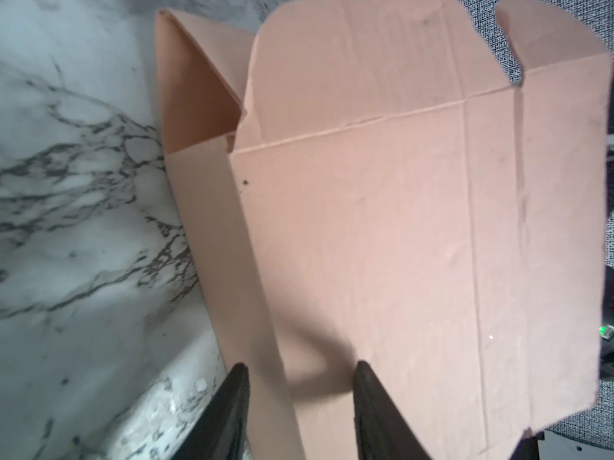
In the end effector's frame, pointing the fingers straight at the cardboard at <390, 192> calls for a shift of 2.8 cm to the right and 5.7 cm up.
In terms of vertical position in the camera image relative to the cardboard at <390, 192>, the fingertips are further down.
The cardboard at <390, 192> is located 6.5 cm from the end effector's fingertips.
